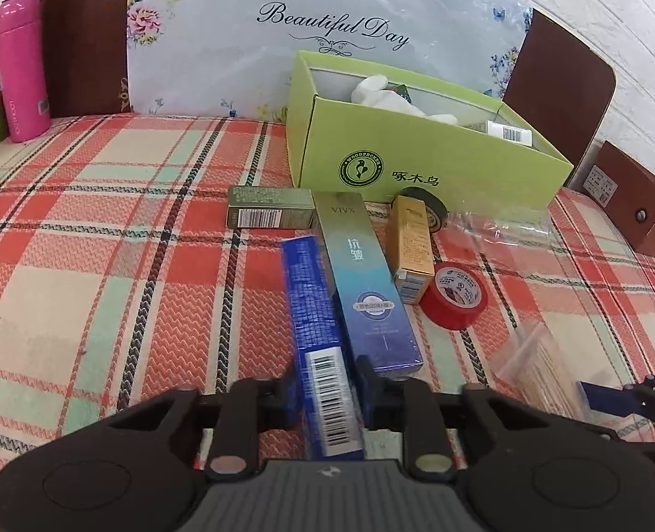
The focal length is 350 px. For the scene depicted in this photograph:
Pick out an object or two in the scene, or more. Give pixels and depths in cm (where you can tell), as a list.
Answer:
- open green box (429, 149): 26.3 cm
- pink bottle (21, 69)
- brown box (640, 205)
- gold box (412, 247): 22.3 cm
- long teal-blue VIVX box (368, 285): 20.5 cm
- dark blue box (319, 332): 14.8 cm

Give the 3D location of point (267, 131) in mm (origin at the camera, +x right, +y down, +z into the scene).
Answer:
(-66, -150, 363)

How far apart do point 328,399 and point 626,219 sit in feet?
1.922

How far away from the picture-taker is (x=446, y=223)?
300 mm

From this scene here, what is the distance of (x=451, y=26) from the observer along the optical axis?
325 mm

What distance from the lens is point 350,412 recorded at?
0.124 m

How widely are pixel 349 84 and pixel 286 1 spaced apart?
0.124 metres

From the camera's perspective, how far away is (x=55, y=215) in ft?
0.697

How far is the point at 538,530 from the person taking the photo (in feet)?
0.111

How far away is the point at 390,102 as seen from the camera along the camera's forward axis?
30.4cm

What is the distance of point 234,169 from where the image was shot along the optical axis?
29.0 centimetres

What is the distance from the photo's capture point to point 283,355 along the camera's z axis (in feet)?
0.608

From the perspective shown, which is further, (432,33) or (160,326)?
(432,33)

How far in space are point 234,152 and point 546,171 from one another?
309 mm

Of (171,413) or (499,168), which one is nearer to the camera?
(171,413)

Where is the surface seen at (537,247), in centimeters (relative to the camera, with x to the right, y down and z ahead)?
(22.3, -2.1, 32.3)

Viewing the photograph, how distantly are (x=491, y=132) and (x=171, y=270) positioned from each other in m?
0.319

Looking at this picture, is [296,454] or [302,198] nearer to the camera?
[296,454]
